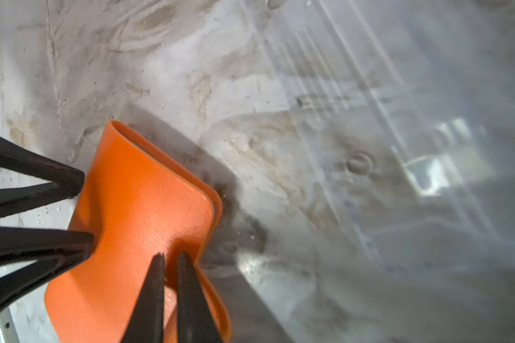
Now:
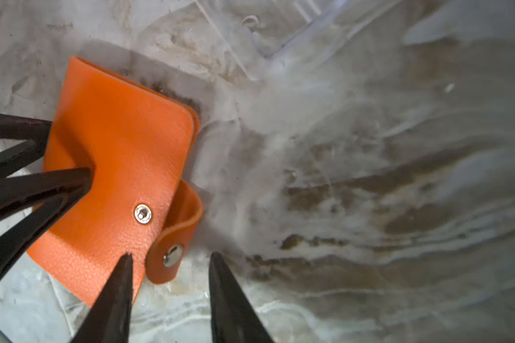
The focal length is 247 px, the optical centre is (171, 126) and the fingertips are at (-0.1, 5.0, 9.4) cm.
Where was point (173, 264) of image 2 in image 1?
out of view
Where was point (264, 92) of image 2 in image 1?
[362, 258]
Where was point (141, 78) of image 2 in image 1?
[204, 171]
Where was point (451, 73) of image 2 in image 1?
out of view
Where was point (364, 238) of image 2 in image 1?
out of view
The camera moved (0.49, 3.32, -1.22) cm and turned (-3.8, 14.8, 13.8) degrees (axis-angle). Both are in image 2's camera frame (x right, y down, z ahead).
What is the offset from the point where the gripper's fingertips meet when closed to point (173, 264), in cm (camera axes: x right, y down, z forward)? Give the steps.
Match in image 1: out of view, so can't triangulate
Depth ≈ 11.0 cm
Right of the camera ≈ 0.1 cm
Down from the camera ≈ 5.8 cm
From the fingertips = (right, down, depth) − fingertips = (0.1, 5.8, 11.0) − (-0.1, 5.0, 9.4) = (0.2, 0.8, 1.6) cm
Between the fingers? maybe
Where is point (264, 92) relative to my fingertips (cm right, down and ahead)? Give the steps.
Match in image 1: (362, 258)
Lens distortion: small
With the camera's turn undone = (362, 258) rotated by (3.8, -14.8, -13.8) degrees = (291, 186)
Parallax in y = 186 − 92 = 94 px
Pixels from centre = 186 − 126 = 60 px
Depth = (focal length × move down − pixels from centre × move ahead) ÷ parallax = (247 × 3.32 − 60 × (-1.22)) ÷ 94 = (820.04 − (-73.2)) ÷ 94 = 893.24 ÷ 94 = 9.5 cm
Right of the camera = (x − centre x) × depth ÷ focal length = (264 − 171) × 9.5 ÷ 247 = 3.6 cm
Down from the camera = (y − centre y) × depth ÷ focal length = (92 − 126) × 9.5 ÷ 247 = -1.3 cm
From the fingertips = (right, down, depth) − fingertips = (3.6, -1.3, 9.5) − (-0.1, 5.0, 9.4) = (3.7, -6.3, 0.1) cm
Between the fingers? no
